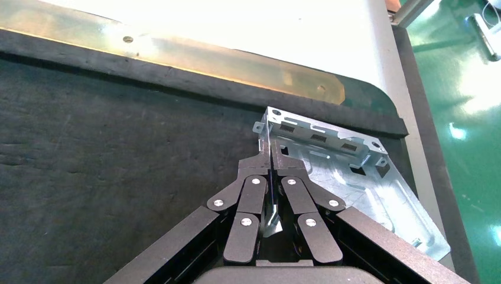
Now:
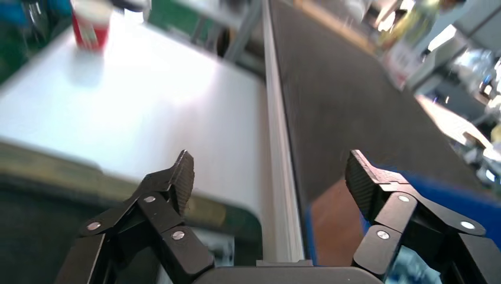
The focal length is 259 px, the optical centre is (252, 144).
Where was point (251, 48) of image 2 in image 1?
out of view
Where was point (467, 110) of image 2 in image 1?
out of view
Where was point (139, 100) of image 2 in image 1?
out of view
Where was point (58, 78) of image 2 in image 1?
out of view
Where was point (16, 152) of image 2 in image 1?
out of view
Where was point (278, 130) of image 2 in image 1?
out of view
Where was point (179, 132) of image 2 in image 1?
out of view
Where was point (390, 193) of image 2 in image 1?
on the gripper
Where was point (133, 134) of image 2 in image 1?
out of view
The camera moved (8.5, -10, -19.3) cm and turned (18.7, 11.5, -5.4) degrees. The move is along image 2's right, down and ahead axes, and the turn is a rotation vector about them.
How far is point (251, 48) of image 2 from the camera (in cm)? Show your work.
In image 1: out of view, so can't triangulate
Depth by eye ≈ 104.5 cm
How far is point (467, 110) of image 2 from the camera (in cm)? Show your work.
In image 1: out of view, so can't triangulate
Depth by eye ≈ 262.5 cm
